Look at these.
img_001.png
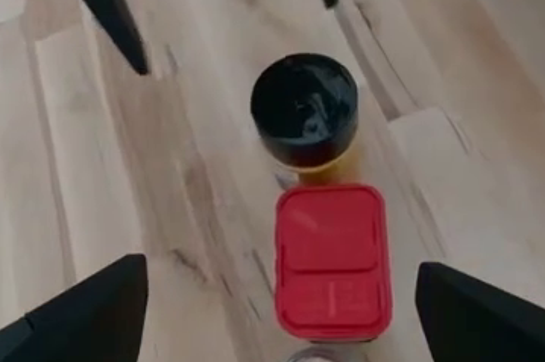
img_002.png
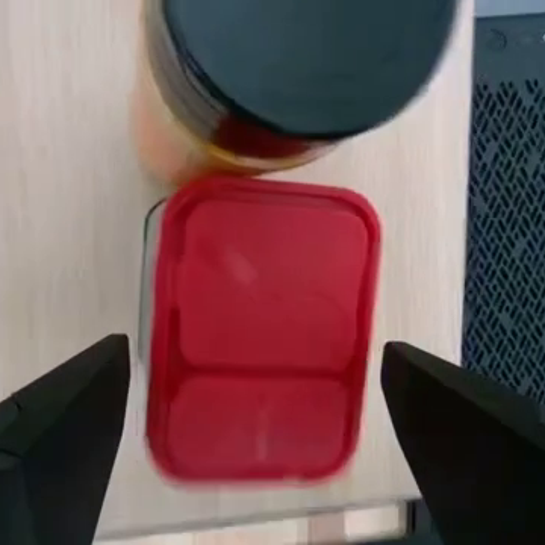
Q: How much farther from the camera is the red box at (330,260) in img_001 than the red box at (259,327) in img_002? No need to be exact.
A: 108 millimeters
